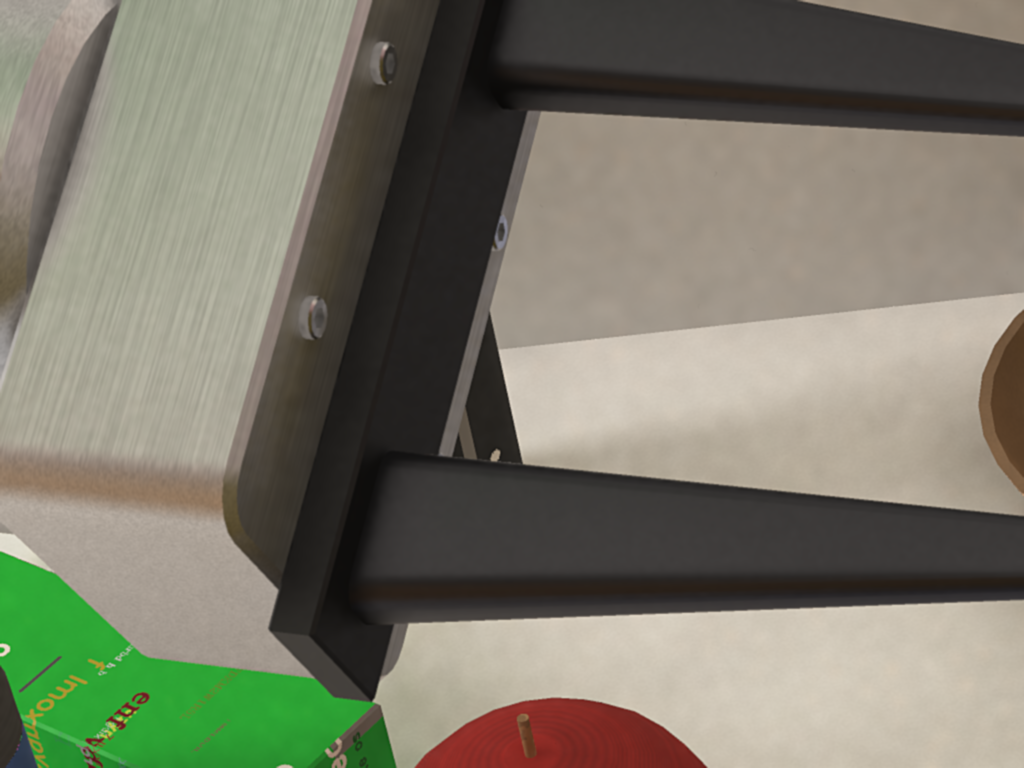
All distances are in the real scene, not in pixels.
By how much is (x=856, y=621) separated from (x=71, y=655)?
19.2cm

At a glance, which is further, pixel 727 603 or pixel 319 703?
pixel 319 703

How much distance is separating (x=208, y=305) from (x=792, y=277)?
59.2cm

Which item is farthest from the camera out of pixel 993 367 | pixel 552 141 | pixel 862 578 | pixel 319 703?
pixel 552 141

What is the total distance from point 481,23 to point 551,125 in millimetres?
528

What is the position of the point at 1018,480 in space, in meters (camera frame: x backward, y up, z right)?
(-0.874, -0.023, 0.121)

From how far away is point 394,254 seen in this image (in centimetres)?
43.7

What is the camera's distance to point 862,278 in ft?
3.28

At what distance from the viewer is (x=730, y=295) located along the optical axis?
1.01 meters

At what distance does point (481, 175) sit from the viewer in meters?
0.45

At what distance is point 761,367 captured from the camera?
3.257 ft

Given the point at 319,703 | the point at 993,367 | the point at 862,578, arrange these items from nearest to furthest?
the point at 862,578
the point at 319,703
the point at 993,367

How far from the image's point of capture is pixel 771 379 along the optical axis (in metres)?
0.99

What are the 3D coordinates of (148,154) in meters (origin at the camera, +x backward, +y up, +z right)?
(-0.432, 0.027, -0.043)

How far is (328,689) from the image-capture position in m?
0.44

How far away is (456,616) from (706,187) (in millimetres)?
568

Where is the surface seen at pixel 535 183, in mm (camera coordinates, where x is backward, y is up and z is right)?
(-988, 54, 6)

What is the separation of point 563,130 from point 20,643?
8.13 inches

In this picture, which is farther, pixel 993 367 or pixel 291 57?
pixel 993 367

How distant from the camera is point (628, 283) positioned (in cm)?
100.5

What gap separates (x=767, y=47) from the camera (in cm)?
44.2

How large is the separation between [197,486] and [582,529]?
0.147 ft
